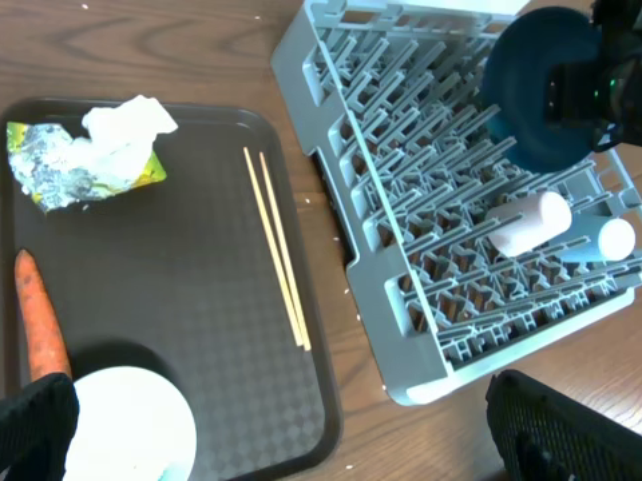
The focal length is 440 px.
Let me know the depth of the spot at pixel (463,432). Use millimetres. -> ~532 millimetres
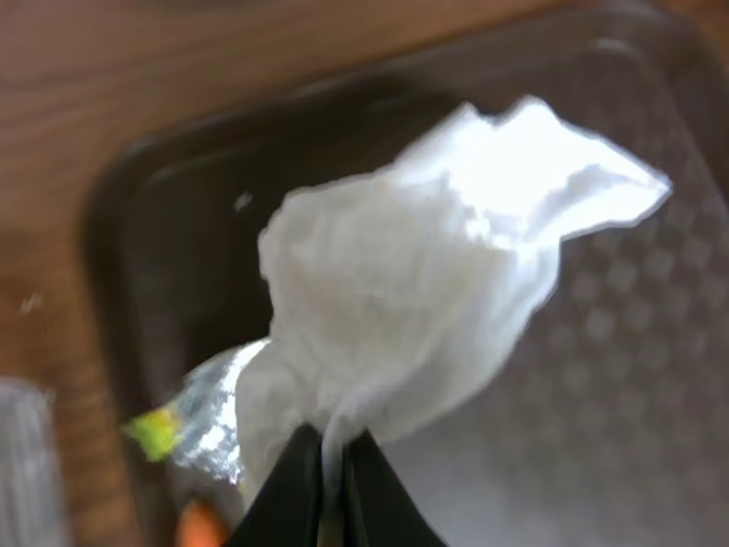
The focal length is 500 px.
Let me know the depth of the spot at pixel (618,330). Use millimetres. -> ~218 millimetres
